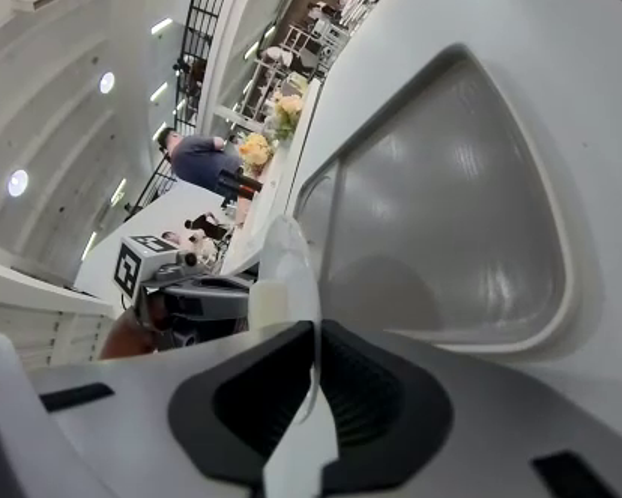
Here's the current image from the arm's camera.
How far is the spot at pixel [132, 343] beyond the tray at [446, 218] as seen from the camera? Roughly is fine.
110 mm

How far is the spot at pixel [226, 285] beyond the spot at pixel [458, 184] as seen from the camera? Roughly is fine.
157 mm

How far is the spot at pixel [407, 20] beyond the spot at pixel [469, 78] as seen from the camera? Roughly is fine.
139 mm

